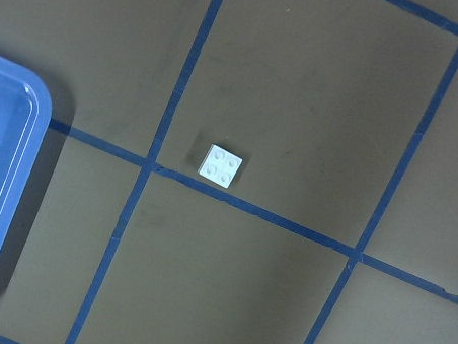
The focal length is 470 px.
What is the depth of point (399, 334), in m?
0.51
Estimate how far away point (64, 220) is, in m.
0.48
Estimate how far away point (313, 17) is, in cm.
44.7
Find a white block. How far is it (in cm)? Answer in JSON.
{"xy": [220, 164], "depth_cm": 45.5}
